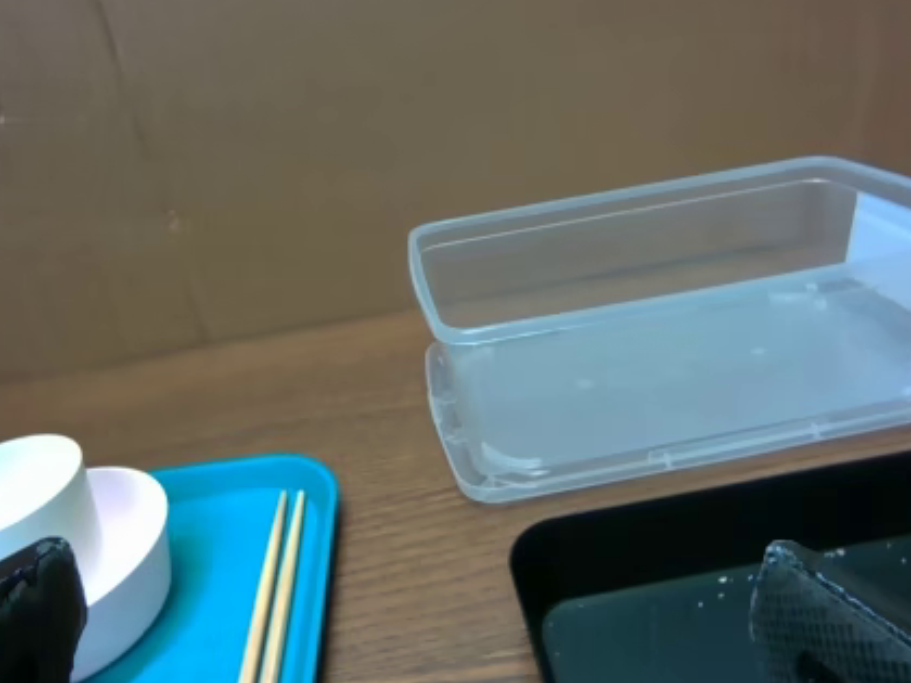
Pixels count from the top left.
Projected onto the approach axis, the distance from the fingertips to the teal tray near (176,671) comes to 14.8 centimetres.
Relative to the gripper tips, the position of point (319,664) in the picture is lower.
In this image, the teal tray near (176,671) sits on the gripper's left.
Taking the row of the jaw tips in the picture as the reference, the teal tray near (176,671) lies below it.
